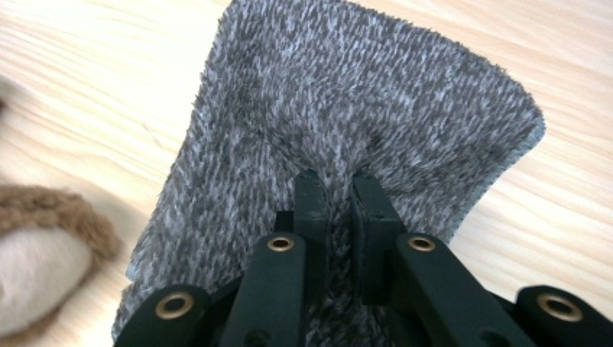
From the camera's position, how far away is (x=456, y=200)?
4.15 inches

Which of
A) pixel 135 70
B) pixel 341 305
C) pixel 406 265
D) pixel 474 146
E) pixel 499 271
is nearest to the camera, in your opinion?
pixel 406 265

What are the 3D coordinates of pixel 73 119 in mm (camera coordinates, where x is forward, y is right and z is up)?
(204, -152, 35)

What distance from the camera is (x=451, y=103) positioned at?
12.0cm

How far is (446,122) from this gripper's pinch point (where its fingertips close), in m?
0.050

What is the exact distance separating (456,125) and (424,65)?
0.032 metres

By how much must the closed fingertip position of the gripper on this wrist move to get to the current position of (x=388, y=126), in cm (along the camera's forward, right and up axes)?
(0.4, 2.2, 2.4)

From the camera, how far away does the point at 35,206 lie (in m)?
0.133

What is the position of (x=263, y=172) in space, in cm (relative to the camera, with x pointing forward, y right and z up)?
(11.0, -1.5, 0.0)

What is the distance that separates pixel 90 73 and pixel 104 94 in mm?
25

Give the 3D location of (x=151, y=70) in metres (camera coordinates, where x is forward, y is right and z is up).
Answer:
(0.220, -0.109, 0.072)

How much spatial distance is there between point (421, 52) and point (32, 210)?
17.7 centimetres

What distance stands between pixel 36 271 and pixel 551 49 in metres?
0.329

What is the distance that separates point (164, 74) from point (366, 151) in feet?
0.562

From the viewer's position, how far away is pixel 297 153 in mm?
112

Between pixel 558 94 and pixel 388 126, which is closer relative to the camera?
pixel 388 126

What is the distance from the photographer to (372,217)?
0.076 meters

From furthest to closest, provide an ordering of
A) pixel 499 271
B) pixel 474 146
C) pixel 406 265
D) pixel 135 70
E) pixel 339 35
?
pixel 135 70 > pixel 499 271 > pixel 339 35 > pixel 474 146 > pixel 406 265

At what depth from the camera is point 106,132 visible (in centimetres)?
19.9

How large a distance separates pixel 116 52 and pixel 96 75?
0.076 feet

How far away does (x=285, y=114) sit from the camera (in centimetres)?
11.8

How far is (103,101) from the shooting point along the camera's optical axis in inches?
8.23

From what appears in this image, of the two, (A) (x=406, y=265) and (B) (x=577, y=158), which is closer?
(A) (x=406, y=265)

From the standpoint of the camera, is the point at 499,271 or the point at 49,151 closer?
the point at 499,271

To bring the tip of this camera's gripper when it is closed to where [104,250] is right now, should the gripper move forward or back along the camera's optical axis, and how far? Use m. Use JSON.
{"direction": "forward", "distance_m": 0.039}

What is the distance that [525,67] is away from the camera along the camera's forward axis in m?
0.217

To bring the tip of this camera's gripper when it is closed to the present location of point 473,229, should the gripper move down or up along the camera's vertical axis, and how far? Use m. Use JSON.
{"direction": "down", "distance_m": 0.024}
